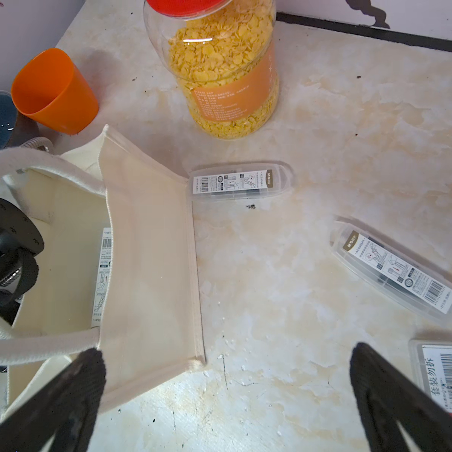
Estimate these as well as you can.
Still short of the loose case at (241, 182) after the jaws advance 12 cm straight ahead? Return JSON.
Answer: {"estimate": true}
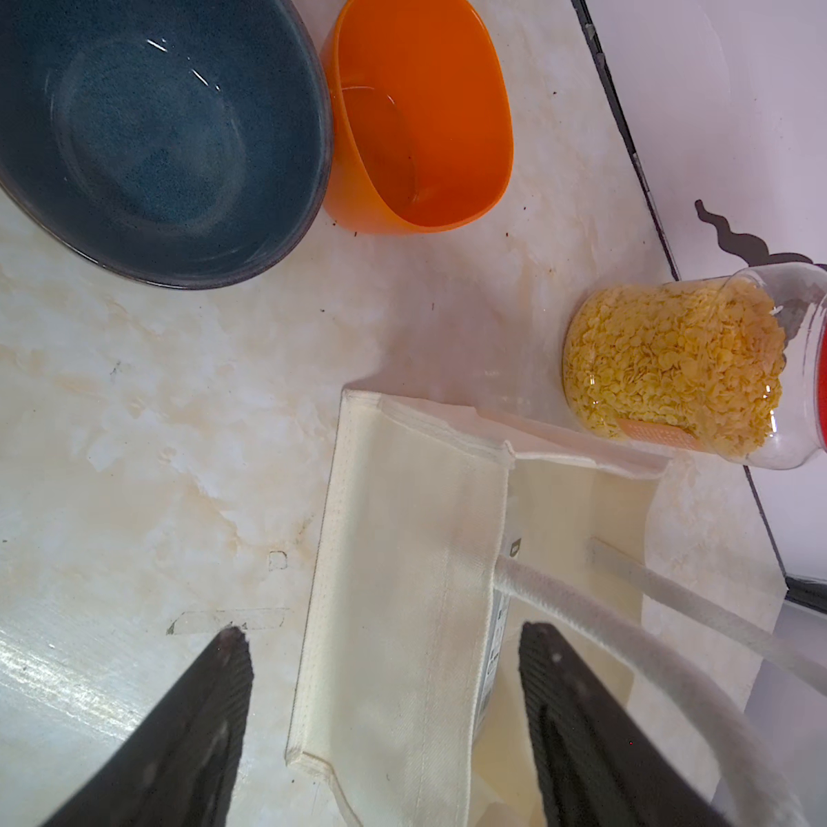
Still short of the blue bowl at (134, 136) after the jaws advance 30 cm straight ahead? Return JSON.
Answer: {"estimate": false}
